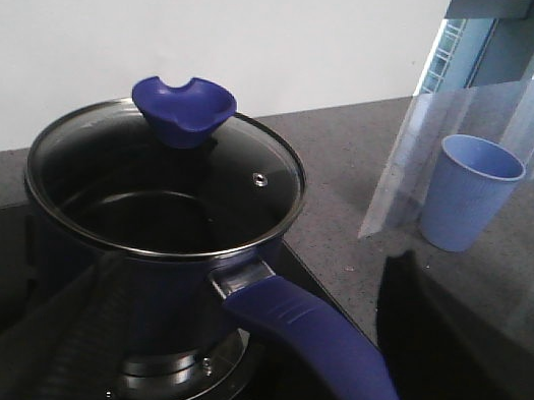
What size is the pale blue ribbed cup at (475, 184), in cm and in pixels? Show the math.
Actual size ≈ 11.9 cm
Opposite edges: (456, 251), (488, 140)
Apparent size = √((488 - 456)² + (251 - 140)²) = 116 px
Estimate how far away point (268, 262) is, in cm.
28.1
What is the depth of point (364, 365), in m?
0.200
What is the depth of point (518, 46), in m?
1.662
